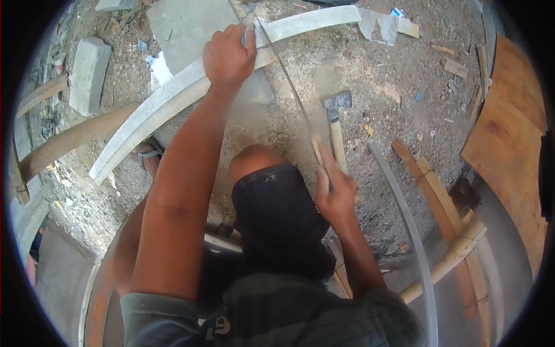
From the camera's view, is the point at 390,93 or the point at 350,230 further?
the point at 390,93

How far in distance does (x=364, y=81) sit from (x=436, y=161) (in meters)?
0.635

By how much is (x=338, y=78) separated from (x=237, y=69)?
1.044 ft

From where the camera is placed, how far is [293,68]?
42.3 centimetres

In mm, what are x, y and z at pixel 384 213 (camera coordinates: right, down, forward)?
(545, 196, 824)

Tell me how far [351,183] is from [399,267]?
1.486 m

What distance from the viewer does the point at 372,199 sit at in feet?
2.477

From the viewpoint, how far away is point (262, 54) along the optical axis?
0.286 meters

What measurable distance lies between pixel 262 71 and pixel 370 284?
0.548 meters

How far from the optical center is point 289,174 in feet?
1.104

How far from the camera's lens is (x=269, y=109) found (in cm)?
48.8

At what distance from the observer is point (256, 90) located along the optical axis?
15.40 inches

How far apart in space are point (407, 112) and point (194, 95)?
722 millimetres

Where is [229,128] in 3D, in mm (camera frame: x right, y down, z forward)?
(-158, -147, 512)

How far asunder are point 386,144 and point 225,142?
0.592m

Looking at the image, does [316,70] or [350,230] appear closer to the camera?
[350,230]

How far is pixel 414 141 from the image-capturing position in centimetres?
61.4

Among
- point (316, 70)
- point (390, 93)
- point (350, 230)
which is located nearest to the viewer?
point (350, 230)

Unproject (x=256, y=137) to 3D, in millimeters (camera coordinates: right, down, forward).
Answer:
(-78, -121, 534)

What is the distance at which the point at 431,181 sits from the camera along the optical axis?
0.417m

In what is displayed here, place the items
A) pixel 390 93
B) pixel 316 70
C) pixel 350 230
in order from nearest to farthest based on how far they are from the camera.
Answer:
pixel 350 230 < pixel 316 70 < pixel 390 93

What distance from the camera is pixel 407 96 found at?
1.659ft
